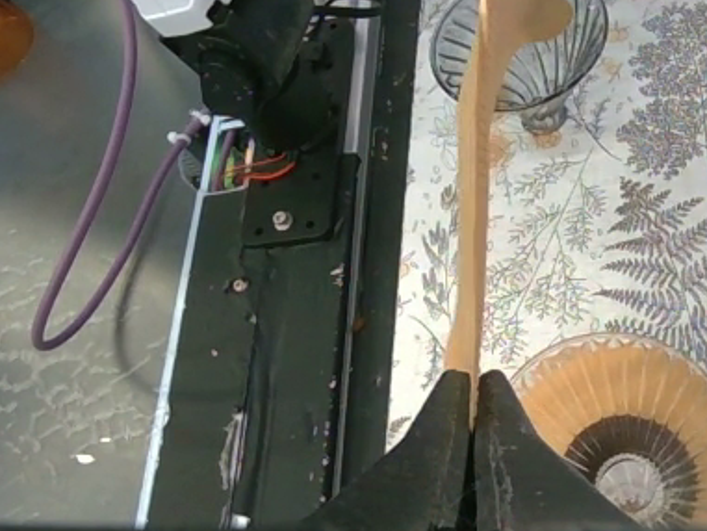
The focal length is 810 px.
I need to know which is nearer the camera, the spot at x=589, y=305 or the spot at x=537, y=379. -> The spot at x=537, y=379.
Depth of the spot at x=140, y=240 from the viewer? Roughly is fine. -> 642 mm.
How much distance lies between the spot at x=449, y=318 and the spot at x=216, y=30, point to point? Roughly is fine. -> 222 mm.
